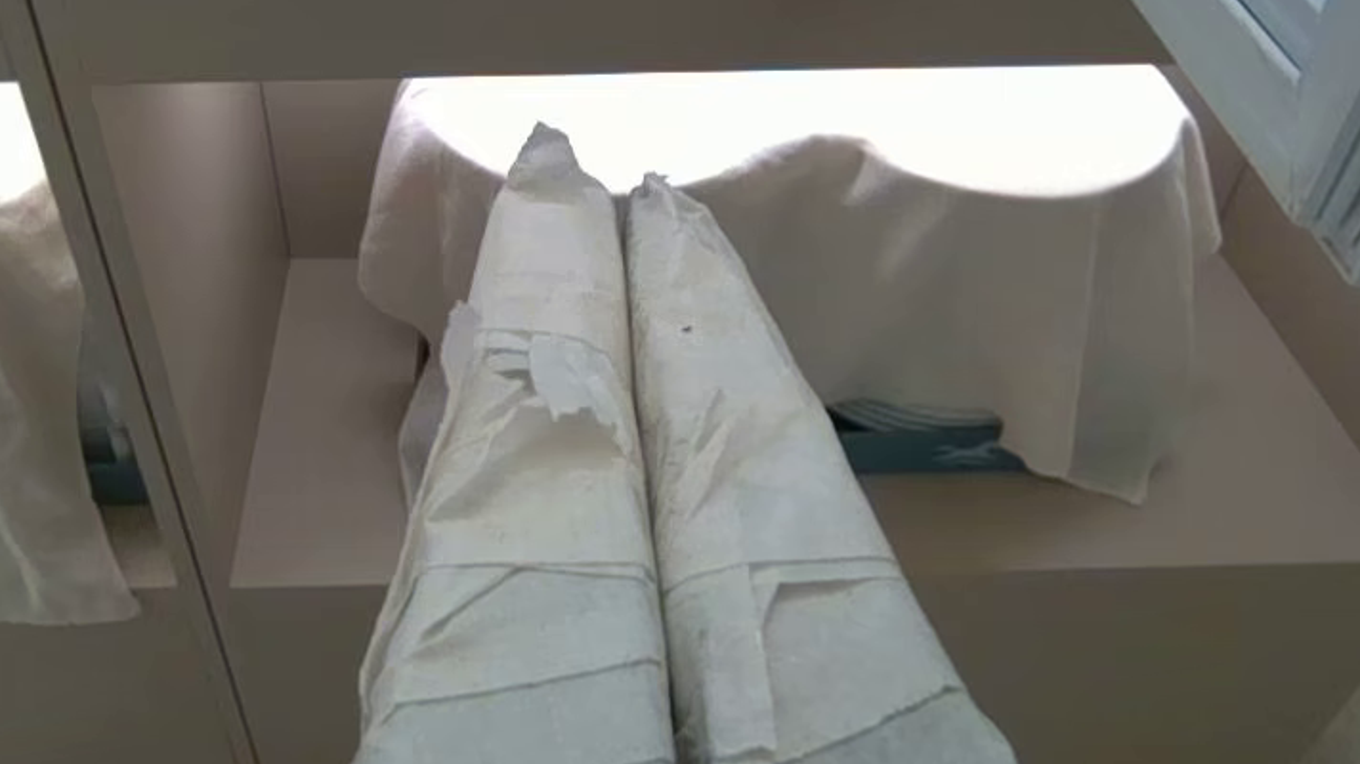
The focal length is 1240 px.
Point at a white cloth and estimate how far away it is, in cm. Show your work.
Pixel: (967, 211)
Opposite edges: (391, 113), (1190, 295)
Apparent size = √((1190 - 391)² + (295 - 113)²) = 819 px
Actual size ≈ 53.2 cm
Depth = focal length × actual size / apparent size = 1240 × 53.2 / 819 = 80.5 cm
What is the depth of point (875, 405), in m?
0.857
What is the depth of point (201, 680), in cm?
90.0
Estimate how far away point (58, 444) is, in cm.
83.1
